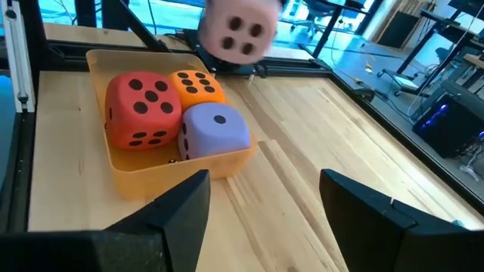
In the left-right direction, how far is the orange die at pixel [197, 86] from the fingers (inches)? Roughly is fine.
My estimate is 3 in left.

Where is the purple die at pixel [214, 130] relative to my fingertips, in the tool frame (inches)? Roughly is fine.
In the gripper's own frame, the offset from the fingertips to the purple die at pixel [214, 130] is 2 in left, 2 in down and 8 in forward.

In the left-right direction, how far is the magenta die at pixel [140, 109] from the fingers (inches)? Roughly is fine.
My estimate is 6 in left.

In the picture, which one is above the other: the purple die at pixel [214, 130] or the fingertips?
In the picture, the purple die at pixel [214, 130] is above the fingertips.

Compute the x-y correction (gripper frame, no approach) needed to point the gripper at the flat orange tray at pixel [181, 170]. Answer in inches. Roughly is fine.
In the gripper's own frame, pointing the fingers straight at the flat orange tray at pixel [181, 170] calls for a shift of 3 in left and 3 in down.

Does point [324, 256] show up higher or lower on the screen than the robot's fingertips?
Point [324, 256] is lower in the picture.

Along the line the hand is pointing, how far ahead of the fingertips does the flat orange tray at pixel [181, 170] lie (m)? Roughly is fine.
Approx. 0.16 m.

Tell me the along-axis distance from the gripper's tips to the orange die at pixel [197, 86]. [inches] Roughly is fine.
The orange die at pixel [197, 86] is 10 in ahead.

